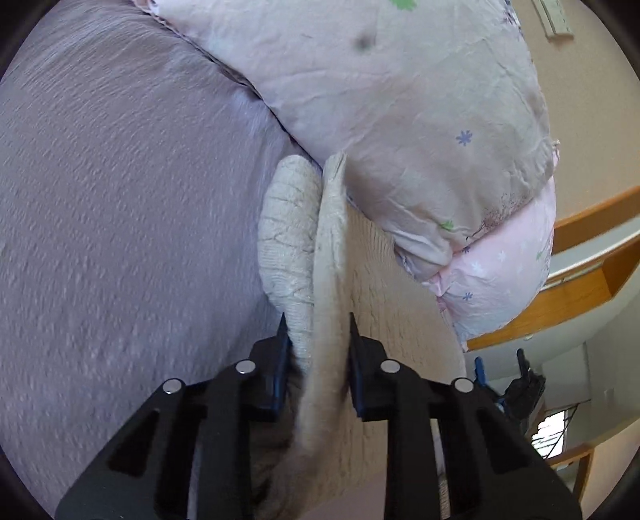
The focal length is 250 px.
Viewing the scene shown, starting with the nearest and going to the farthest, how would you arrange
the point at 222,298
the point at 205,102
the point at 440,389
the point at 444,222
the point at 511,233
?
1. the point at 440,389
2. the point at 222,298
3. the point at 205,102
4. the point at 444,222
5. the point at 511,233

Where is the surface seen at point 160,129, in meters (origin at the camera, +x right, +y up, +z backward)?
(-0.078, 0.064, -0.088)

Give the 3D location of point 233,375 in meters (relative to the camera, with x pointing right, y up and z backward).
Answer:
(-0.029, -0.038, -0.072)

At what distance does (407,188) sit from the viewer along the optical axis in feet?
0.704

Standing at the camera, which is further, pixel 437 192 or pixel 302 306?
pixel 437 192

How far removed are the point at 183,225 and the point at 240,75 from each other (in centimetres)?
13.5

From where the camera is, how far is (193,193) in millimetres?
98

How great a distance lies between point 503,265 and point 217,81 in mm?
506

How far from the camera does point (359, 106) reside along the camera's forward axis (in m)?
0.151

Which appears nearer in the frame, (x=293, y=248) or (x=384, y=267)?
(x=293, y=248)

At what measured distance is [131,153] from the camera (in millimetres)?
75

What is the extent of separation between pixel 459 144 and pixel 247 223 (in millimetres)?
198

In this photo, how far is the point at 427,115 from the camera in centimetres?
15.7

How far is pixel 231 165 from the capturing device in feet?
0.408

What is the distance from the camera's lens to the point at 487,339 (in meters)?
1.379

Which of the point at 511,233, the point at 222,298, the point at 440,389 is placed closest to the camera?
the point at 440,389

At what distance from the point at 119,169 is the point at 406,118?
0.617 ft

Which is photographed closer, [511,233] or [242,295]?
[242,295]

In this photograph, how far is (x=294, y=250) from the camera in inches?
4.71

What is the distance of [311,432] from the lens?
8.0 cm

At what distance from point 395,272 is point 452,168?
128 mm

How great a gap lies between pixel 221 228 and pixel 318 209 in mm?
58

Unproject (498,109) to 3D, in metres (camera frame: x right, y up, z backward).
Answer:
(0.176, 0.150, -0.158)
